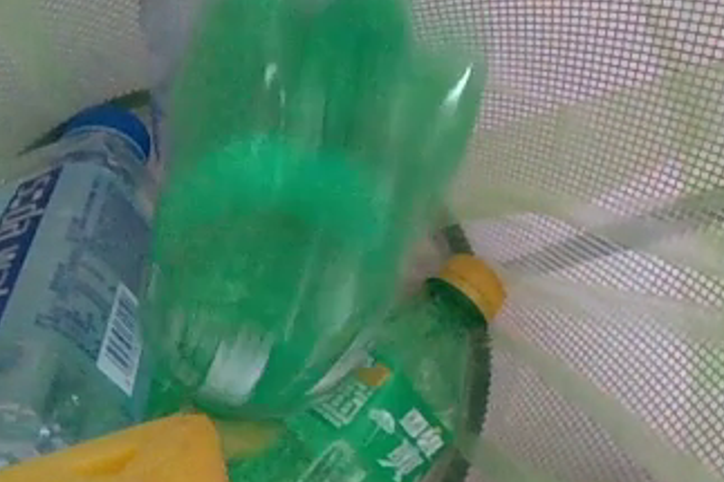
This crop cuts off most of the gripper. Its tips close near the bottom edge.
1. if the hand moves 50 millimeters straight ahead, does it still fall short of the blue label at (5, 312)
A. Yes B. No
A
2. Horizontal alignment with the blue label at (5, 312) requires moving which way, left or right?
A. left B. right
A
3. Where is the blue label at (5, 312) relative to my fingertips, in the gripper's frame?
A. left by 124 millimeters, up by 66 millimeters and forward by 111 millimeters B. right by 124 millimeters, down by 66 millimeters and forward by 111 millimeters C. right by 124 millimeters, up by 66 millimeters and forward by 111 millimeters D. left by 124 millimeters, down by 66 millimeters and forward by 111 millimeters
D
